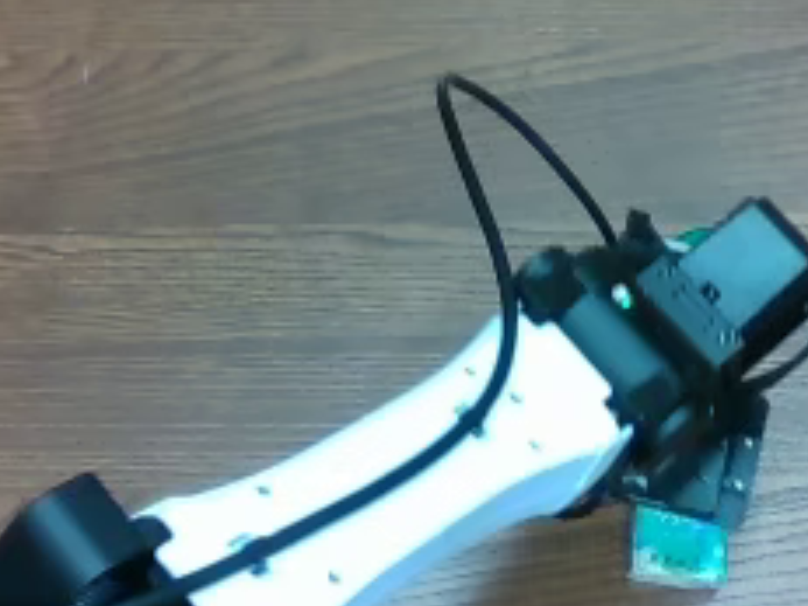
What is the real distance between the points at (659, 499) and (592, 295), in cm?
19.5
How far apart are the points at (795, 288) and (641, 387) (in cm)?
12.5
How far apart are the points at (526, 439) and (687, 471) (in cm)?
23.4
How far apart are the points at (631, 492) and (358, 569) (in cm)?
29.2
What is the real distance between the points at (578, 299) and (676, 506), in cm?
20.1
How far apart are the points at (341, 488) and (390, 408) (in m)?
0.040
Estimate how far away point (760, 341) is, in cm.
65.9
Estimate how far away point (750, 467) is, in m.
0.762
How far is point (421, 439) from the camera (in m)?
0.507
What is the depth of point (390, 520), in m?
0.486
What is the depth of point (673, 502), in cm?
74.1
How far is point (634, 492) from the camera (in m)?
0.744
